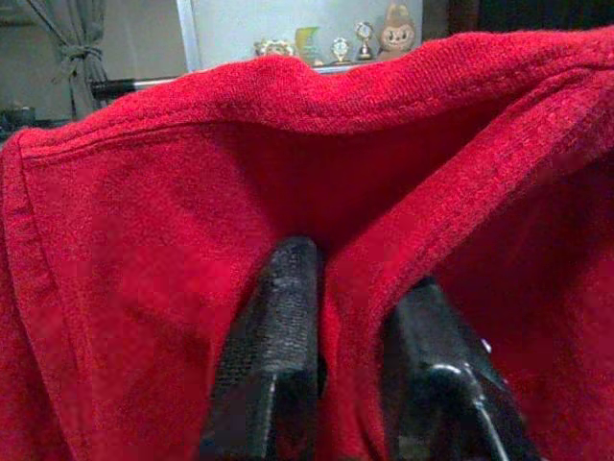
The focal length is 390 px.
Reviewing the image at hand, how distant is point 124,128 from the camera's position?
3.29 inches

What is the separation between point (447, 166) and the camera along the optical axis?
0.229 feet

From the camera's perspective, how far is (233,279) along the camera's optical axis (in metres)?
0.092

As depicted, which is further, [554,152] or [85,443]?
[85,443]

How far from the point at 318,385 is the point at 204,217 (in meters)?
0.046

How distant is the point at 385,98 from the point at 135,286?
0.228 feet

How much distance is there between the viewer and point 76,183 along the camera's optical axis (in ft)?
0.285

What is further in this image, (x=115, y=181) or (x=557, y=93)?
(x=115, y=181)

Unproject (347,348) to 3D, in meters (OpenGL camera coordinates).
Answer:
(0.006, -0.021, -0.071)

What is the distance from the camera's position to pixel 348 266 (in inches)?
3.22

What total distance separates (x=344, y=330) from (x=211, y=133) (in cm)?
4.9

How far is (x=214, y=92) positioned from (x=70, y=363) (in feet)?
0.243

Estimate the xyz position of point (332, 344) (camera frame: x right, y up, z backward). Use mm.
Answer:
(4, -22, -74)

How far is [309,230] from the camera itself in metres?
0.092

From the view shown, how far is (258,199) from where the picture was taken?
90 mm

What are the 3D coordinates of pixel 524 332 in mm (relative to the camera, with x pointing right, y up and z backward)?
(47, -23, -87)

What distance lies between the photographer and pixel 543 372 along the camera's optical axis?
85 mm

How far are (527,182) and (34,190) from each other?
102mm

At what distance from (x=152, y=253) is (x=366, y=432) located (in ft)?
0.198

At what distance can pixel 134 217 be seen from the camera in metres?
0.089

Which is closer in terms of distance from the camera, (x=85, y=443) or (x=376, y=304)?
(x=376, y=304)
